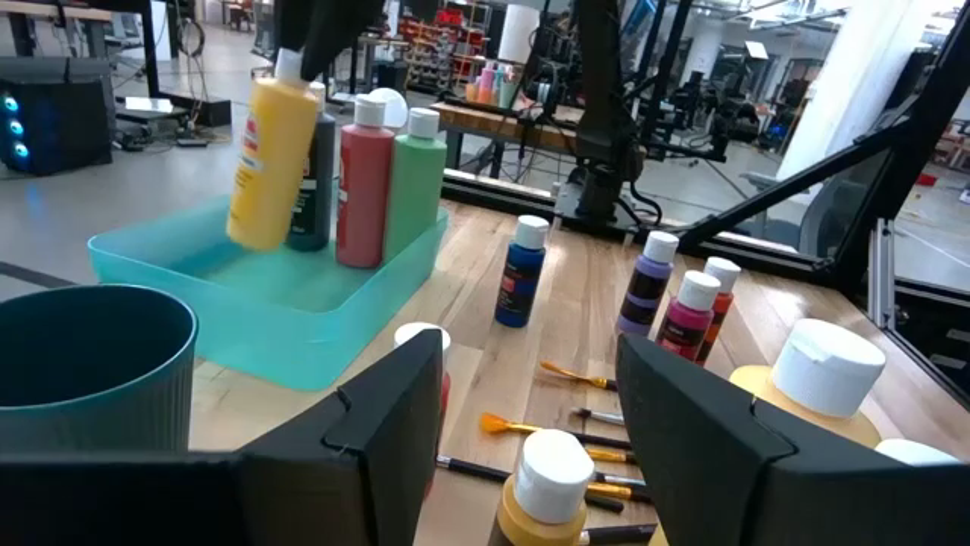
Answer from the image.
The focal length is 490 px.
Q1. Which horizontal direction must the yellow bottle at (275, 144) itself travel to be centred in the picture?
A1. right

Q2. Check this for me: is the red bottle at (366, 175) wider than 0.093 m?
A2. no

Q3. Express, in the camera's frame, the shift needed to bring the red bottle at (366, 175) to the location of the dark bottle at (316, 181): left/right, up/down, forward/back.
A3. 0.057 m to the left, 0.001 m down, 0.025 m forward

